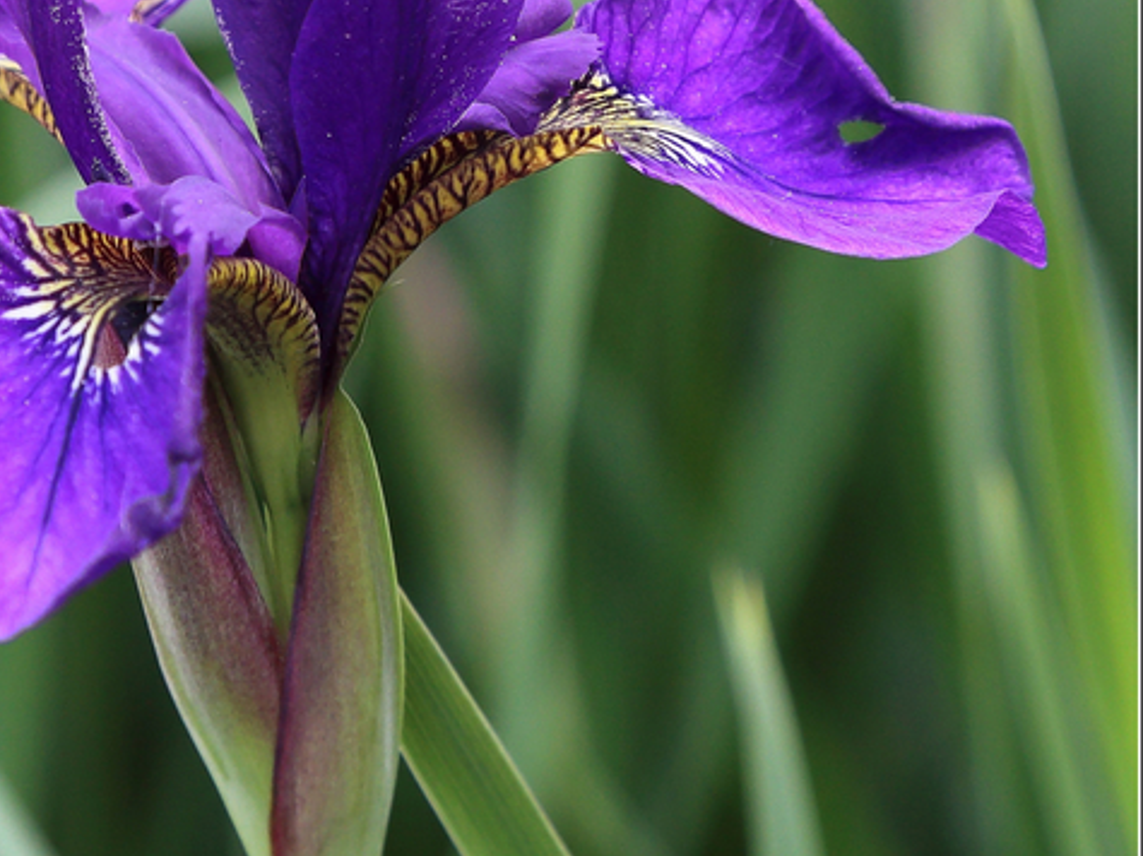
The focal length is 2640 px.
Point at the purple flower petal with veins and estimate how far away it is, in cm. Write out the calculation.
Pixel: (792, 121)
Opposite edges: (581, 20), (1043, 241)
Span in pixels = √((1043 - 581)² + (241 - 20)²) = 512 px
Physical span ≈ 3.6 cm
Distance from the camera = focal length · physical span / span in pixels = 2640 · 3.6 / 512 = 18.6 cm
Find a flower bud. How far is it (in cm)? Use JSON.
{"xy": [338, 708], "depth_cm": 17.7}
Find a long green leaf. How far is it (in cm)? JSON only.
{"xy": [1074, 412], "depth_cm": 22.2}
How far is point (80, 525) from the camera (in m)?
0.155
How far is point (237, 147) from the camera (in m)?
0.192
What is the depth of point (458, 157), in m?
0.188
